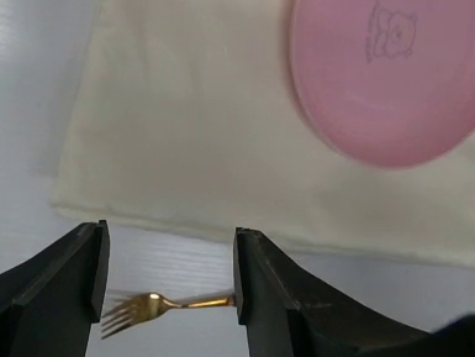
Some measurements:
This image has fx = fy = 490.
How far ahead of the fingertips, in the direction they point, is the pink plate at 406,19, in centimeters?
24.0 cm
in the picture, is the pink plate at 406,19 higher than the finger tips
Yes
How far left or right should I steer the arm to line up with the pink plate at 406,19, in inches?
Right: 6.5 in
